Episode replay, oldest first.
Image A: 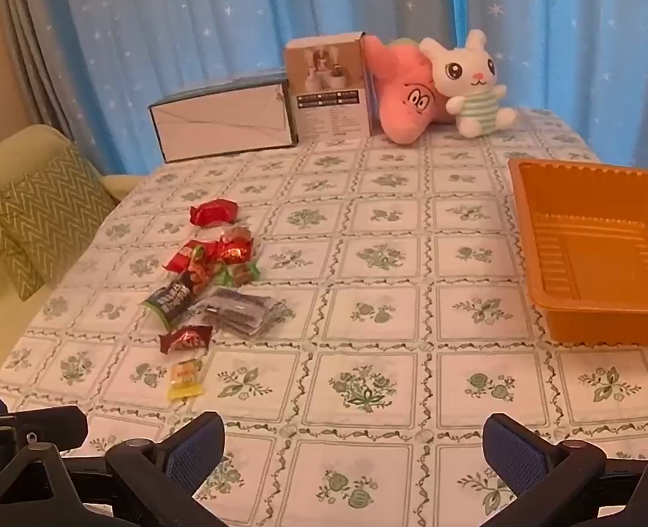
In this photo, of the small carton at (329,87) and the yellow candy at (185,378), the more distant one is the small carton.
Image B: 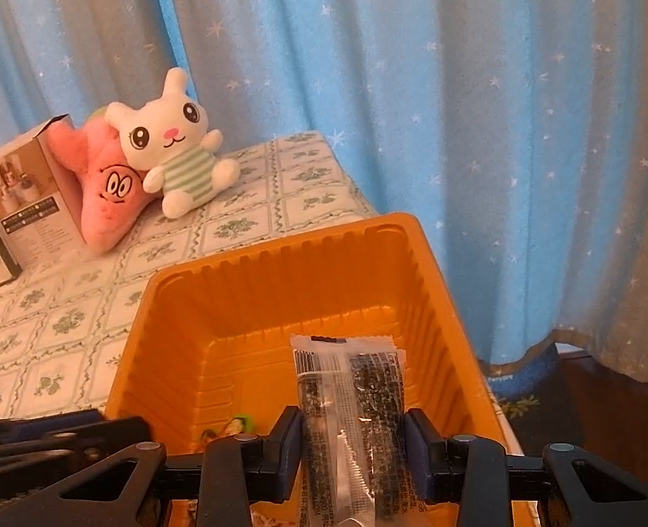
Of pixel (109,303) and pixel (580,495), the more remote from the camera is pixel (109,303).
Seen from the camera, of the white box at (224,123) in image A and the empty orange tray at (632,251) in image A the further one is the white box.
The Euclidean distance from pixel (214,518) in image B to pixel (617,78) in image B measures 91.6 centimetres.
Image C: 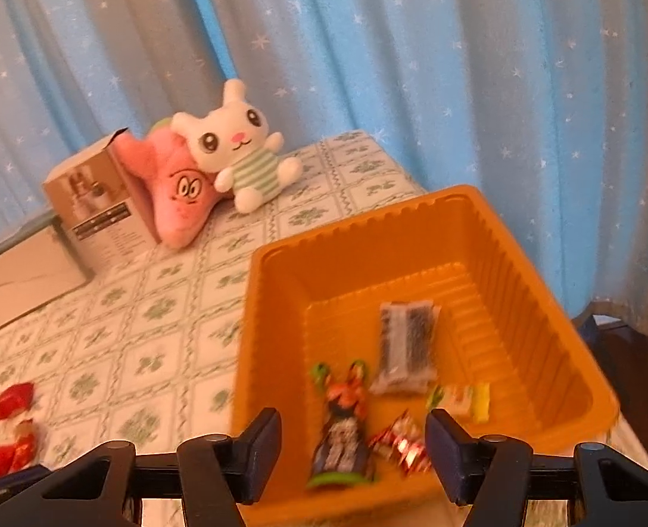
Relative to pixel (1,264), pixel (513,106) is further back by 13.3 centimetres.
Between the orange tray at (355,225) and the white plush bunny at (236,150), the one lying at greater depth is the white plush bunny.
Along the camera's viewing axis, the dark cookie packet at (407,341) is 32.5 centimetres out.
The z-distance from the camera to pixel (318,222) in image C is 56.0 centimetres.
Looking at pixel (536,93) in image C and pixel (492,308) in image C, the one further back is pixel (536,93) in image C.
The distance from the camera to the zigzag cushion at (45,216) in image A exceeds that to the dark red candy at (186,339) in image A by 79.1 centimetres.
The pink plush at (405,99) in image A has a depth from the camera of 72.9 centimetres.
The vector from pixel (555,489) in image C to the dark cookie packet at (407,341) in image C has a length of 24.9 centimetres.
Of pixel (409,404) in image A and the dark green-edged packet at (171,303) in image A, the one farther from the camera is the dark green-edged packet at (171,303) in image A.
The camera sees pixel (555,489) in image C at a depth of 7.6 centimetres.
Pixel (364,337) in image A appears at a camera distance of 38.9 centimetres.
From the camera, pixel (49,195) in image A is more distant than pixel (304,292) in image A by 76.3 centimetres.
